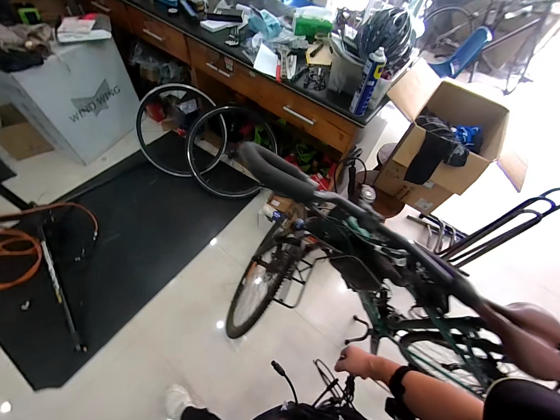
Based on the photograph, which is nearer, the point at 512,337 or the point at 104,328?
the point at 512,337

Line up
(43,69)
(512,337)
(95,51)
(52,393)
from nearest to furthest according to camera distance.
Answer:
(512,337) < (52,393) < (43,69) < (95,51)

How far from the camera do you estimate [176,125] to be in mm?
2215

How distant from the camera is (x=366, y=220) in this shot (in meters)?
0.498

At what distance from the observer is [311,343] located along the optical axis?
133.7cm

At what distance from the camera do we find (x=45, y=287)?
1.320 metres

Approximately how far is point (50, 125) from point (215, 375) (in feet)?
6.349

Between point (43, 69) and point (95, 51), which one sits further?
point (95, 51)

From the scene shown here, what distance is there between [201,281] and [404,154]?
1.285 m

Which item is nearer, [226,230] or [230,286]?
[230,286]

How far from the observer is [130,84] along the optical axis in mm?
1972

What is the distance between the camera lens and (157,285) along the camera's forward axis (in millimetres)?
1493

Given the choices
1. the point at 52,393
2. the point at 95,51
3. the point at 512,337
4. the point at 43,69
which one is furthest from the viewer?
the point at 95,51

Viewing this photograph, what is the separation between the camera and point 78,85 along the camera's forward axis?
1605 millimetres

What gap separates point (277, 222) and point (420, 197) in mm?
808

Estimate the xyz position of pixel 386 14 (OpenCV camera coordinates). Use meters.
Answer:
(0.427, -0.783, 0.953)

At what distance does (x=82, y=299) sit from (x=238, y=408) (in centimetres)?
102.8

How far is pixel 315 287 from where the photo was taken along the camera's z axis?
1.413 metres

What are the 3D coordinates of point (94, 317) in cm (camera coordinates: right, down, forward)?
(-101.5, 58.6, 130.2)

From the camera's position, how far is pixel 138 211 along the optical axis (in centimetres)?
165.8

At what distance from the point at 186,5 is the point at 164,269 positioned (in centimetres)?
163.2

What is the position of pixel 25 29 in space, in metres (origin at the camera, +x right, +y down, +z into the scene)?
(-1.415, -1.000, 1.324)

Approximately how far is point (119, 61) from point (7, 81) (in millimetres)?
704
